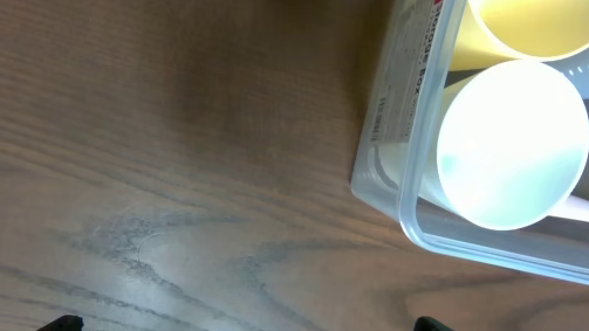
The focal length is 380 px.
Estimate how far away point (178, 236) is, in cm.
25.6
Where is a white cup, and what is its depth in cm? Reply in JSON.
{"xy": [511, 145], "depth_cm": 18.3}
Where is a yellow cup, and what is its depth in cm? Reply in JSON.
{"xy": [541, 26], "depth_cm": 19.1}
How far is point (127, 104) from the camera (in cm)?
24.0
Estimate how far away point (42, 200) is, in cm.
24.3
